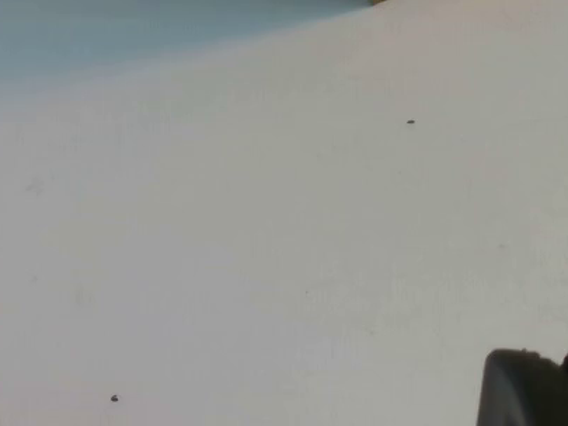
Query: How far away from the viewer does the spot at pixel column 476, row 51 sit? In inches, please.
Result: It's about 14.9 inches away.
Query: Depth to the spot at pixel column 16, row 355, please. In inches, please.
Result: 12.4 inches or so.
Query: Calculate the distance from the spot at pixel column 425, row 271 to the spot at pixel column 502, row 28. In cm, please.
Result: Approximately 14.3 centimetres.
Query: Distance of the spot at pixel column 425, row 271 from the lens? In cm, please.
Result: Its depth is about 29.5 centimetres.
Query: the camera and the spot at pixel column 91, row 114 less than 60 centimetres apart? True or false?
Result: true
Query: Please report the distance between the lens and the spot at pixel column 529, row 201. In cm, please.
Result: Looks like 30.7 centimetres.
